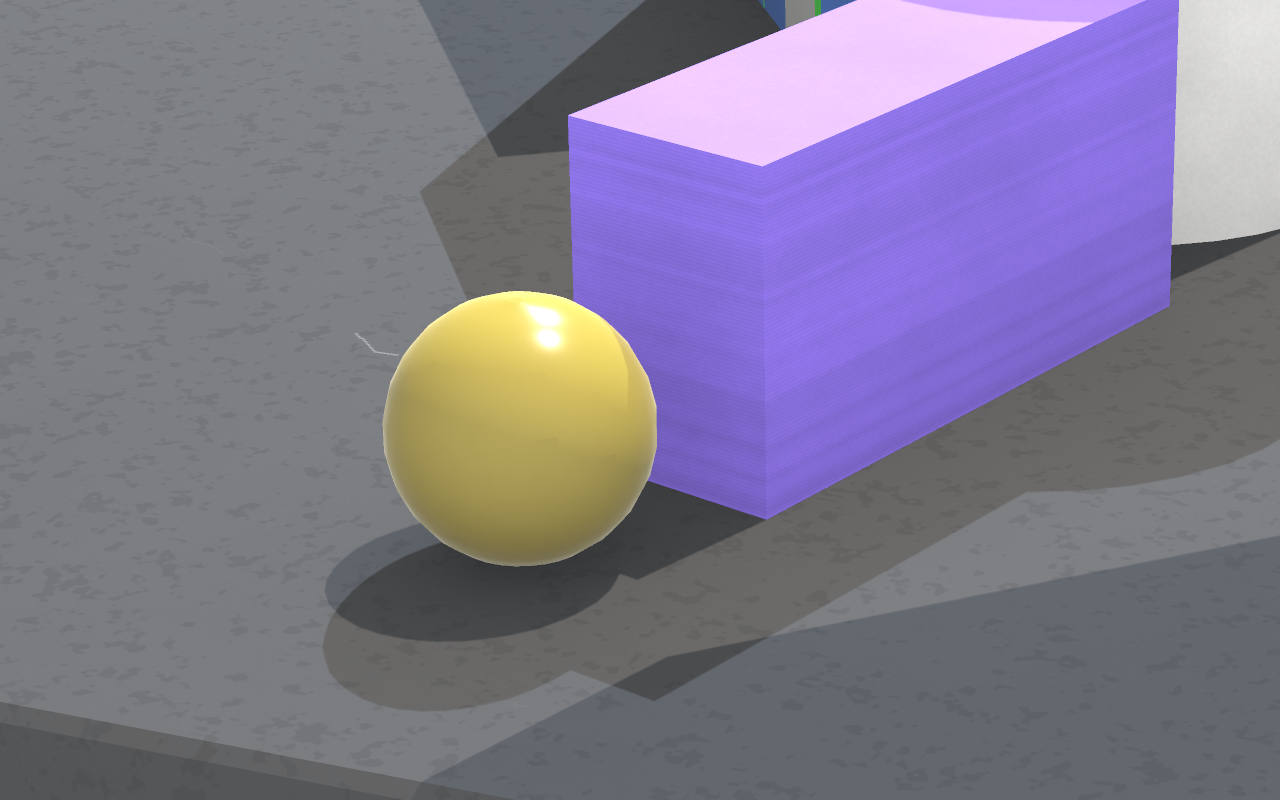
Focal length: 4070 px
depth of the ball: 0.569 metres
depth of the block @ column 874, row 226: 0.609 metres
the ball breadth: 0.039 metres
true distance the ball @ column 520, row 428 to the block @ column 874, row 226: 0.072 metres
